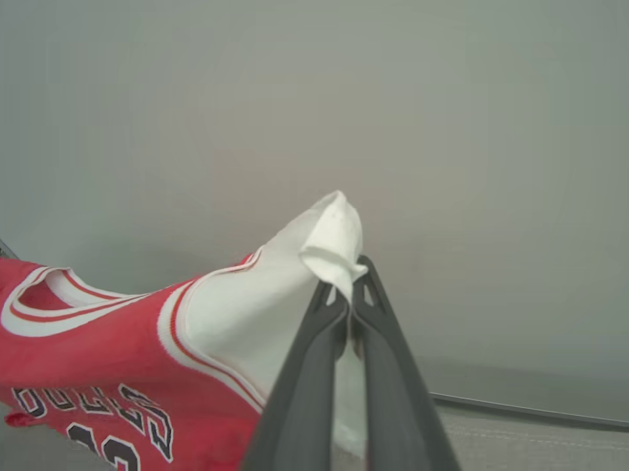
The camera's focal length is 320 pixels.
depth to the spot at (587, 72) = 200mm.
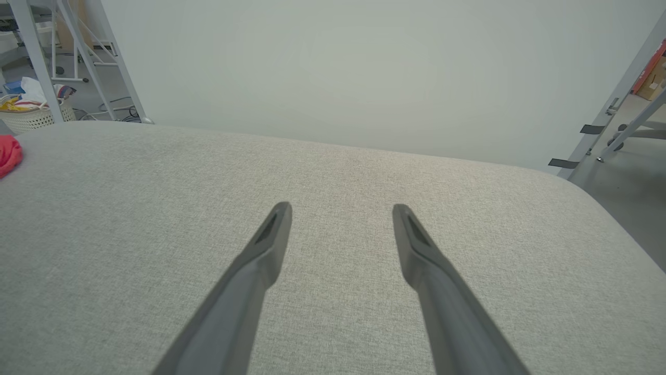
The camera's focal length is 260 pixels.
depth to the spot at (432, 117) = 597mm.
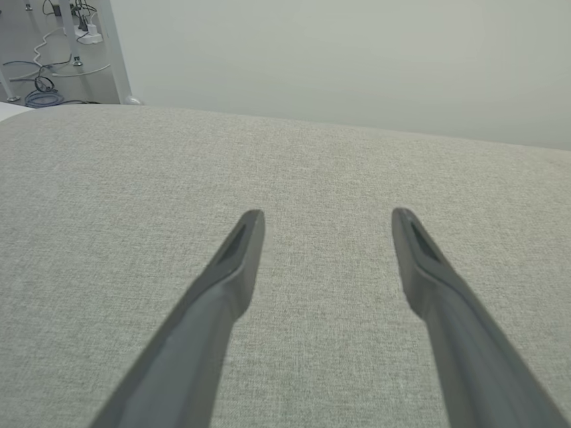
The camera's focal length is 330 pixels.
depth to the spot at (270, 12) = 517mm.
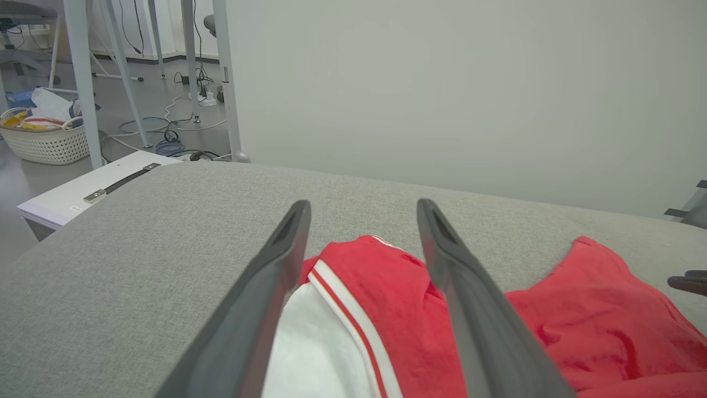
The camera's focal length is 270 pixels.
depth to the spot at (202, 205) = 336mm.
